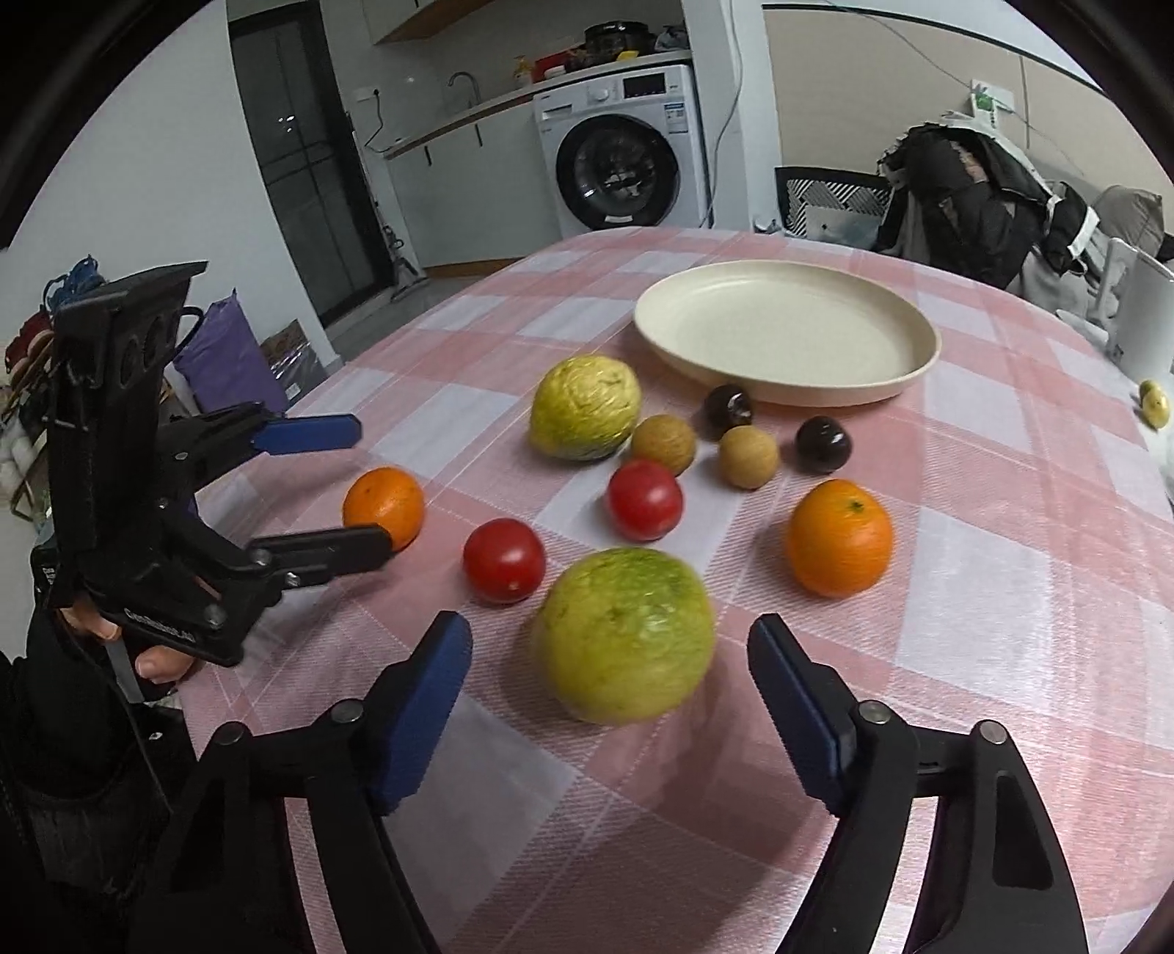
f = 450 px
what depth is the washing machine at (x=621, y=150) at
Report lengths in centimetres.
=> 134.0 centimetres
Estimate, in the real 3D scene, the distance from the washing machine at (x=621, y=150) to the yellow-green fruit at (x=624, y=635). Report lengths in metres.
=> 1.875 metres
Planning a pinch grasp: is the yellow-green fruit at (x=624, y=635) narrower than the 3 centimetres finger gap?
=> No
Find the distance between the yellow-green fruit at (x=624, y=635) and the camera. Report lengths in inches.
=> 4.3 inches
